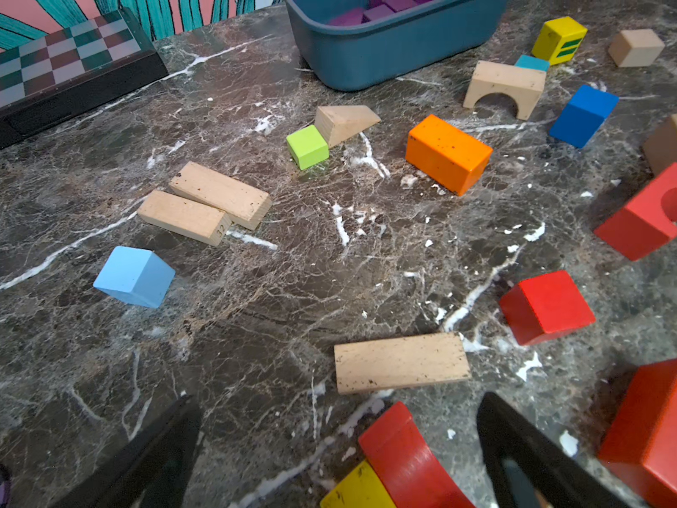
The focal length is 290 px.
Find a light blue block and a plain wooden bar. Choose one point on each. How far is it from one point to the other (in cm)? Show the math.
Light blue block: pixel (136, 276), depth ~ 18.7 cm
Plain wooden bar: pixel (421, 360), depth ~ 16.3 cm
Offset in the image plane ~ 18.5 cm
Depth offset = 18.7 - 16.3 = 2.4 cm
Distance = sqrt(offset in the image plane**2 + depth offset**2) = sqrt(18.5**2 + 2.4**2) = 18.7 cm
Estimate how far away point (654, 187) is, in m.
0.186
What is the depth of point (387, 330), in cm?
18.7
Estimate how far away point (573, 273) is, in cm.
19.5
